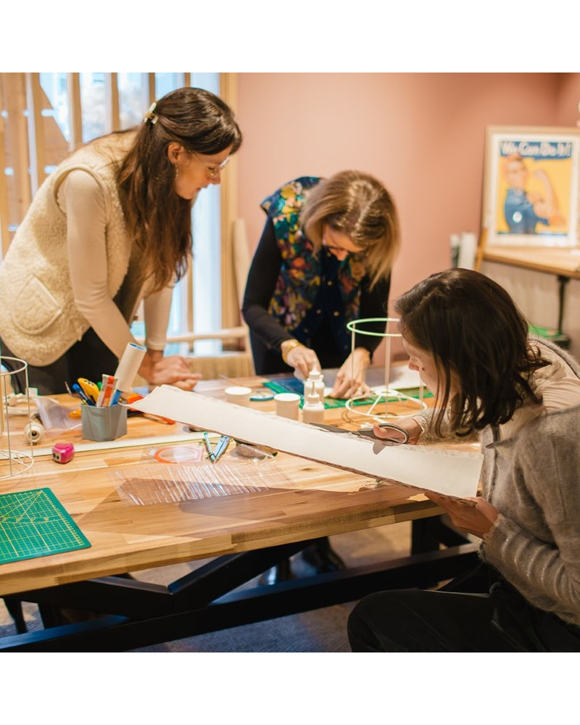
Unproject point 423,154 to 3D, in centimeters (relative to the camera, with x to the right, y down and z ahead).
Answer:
(70, -109, 400)

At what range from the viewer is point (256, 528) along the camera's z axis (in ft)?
4.32

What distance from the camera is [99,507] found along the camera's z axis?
138 centimetres

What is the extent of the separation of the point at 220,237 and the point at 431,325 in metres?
2.49

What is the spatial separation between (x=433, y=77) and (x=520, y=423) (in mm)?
3098

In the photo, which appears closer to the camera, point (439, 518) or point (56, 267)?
point (56, 267)

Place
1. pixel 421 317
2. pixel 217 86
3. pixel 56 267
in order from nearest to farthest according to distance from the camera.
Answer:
pixel 421 317 → pixel 56 267 → pixel 217 86

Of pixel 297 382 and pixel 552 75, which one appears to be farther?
pixel 552 75

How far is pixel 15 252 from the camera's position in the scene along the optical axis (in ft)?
6.79

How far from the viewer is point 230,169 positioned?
11.7 ft

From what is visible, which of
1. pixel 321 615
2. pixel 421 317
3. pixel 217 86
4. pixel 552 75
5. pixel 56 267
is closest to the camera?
pixel 421 317

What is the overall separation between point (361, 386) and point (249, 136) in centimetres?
191

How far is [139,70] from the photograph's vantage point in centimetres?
314

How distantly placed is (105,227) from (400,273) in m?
2.45

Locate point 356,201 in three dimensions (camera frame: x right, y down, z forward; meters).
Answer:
(0.19, -0.45, 2.13)

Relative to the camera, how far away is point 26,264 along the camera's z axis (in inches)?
80.4

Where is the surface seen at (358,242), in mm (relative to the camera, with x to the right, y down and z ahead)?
(191, -334, 2125)

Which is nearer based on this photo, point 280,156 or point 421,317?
point 421,317

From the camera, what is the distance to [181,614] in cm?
168

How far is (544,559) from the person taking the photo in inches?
48.6

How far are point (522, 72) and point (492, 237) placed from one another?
898 mm

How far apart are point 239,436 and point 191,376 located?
2.52 ft

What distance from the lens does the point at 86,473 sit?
1.53 m
